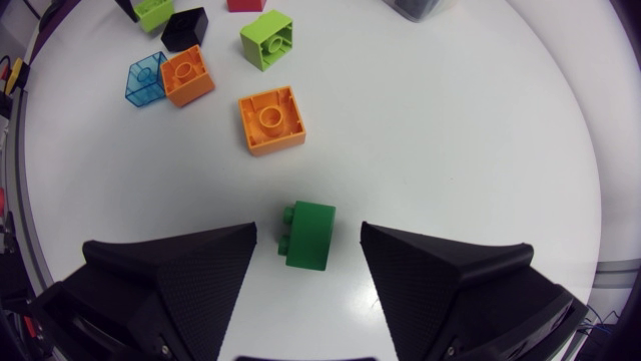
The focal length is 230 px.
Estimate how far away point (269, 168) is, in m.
0.139
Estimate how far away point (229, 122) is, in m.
0.143
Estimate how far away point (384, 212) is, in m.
0.139
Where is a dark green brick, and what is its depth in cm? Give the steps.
Position in the image: (308, 236)
Edge pixels: (288, 232), (330, 239)
Size in pixels = sqrt((330 - 288)**2 + (239 - 232)**2) = 43 px
True size ~ 2.0 cm
Distance = focal length * true size / size in pixels = 230 * 2.0 / 43 = 10.7 cm
